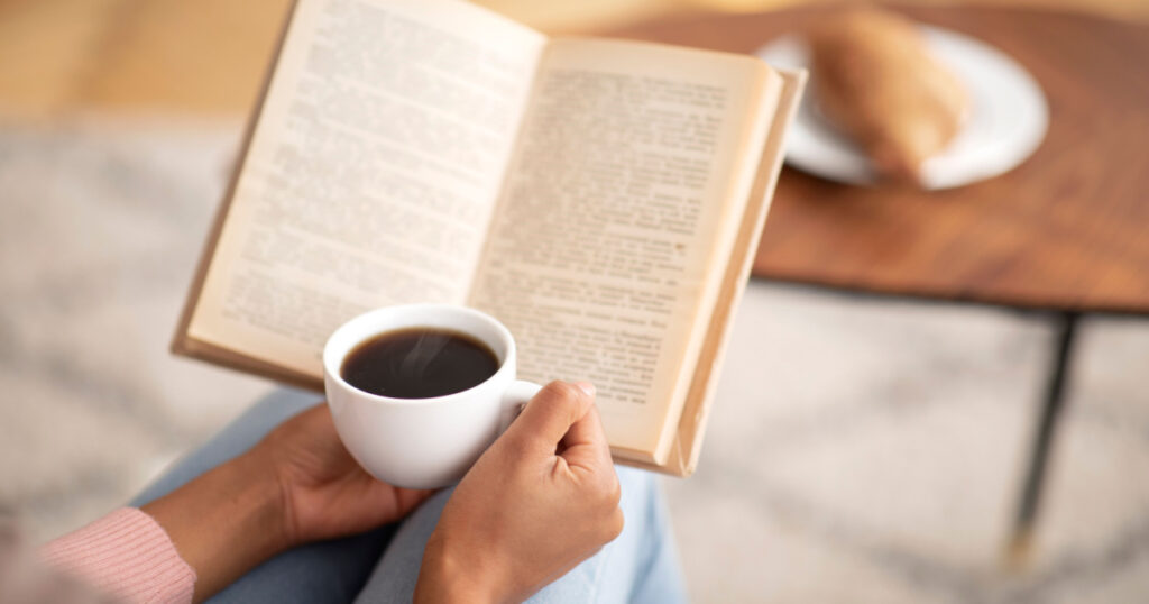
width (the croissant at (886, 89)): 8.2 centimeters
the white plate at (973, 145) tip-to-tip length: 18.2 centimeters
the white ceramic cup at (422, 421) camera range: 57.6 centimeters
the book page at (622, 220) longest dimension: 20.1 centimeters
